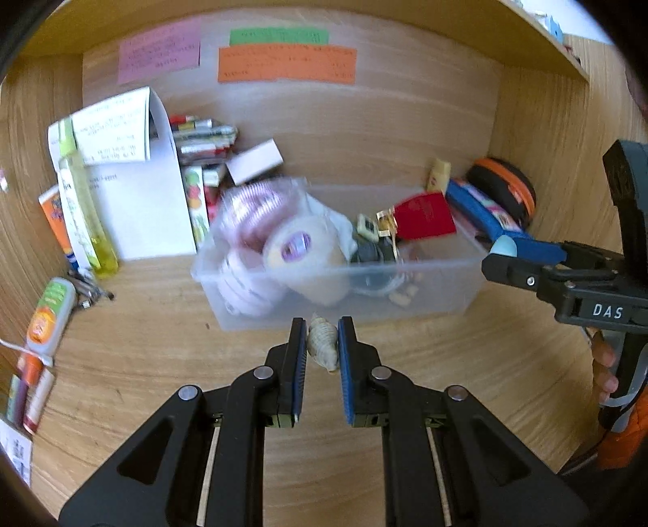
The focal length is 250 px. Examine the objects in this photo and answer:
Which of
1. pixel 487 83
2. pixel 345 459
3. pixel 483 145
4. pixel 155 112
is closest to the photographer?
pixel 345 459

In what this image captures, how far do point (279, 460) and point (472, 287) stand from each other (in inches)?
8.83

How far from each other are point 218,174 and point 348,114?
222 mm

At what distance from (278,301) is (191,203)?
0.182m

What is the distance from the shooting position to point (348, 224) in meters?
0.277

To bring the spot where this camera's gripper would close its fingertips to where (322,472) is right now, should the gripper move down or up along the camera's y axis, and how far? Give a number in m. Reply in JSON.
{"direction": "down", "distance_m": 0.104}

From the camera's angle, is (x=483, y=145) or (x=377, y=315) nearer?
(x=377, y=315)

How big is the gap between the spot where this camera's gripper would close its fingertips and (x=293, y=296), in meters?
0.061

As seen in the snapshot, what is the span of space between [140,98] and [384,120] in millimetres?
353

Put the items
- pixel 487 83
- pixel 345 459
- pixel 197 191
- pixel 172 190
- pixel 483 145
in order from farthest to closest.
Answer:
pixel 483 145 > pixel 487 83 > pixel 197 191 > pixel 172 190 > pixel 345 459

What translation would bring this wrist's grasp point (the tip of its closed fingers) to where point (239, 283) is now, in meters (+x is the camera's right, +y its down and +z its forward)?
(-0.060, -0.020, 0.039)

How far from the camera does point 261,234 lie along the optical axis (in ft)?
0.706

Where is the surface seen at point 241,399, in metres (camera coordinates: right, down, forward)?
(-0.024, 0.039, 0.061)

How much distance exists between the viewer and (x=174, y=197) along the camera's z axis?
0.247m

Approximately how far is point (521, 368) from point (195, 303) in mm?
346

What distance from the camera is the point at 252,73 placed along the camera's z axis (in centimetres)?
27.4

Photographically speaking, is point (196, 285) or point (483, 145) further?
point (483, 145)

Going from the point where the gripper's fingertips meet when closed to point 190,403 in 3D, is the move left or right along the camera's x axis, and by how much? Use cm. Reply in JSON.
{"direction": "left", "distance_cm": 3.9}

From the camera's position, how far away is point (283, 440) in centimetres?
13.9

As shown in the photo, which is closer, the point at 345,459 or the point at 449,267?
the point at 345,459

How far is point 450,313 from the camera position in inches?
9.49

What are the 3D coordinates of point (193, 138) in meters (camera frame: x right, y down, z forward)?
(-0.159, -0.151, 0.247)

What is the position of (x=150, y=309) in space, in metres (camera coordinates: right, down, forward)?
(-0.184, 0.050, 0.215)

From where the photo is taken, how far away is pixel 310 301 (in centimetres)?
19.3

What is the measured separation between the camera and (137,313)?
0.680 ft

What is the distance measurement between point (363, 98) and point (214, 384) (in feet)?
1.369

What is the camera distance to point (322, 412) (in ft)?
0.523
